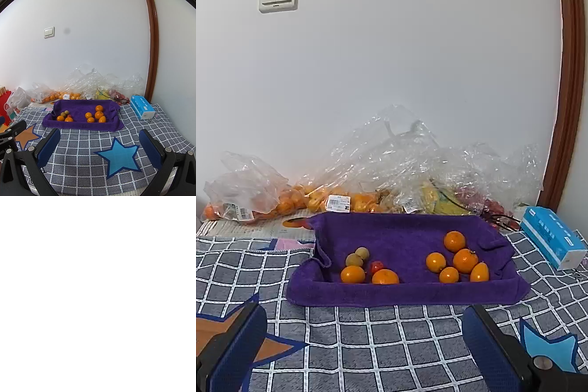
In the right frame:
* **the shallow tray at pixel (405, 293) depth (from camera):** 0.36 m.
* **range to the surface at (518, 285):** 0.41 m.
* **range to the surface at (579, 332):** 0.32 m.
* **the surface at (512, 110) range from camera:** 0.68 m.
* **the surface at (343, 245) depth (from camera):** 0.49 m.
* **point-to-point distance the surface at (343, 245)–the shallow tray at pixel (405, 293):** 0.17 m.
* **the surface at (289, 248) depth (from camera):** 0.46 m.
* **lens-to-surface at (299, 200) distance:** 0.60 m.
